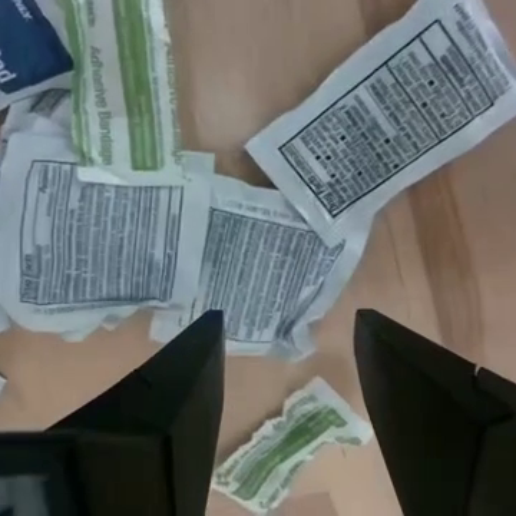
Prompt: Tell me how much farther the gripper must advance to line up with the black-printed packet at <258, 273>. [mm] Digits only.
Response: 17

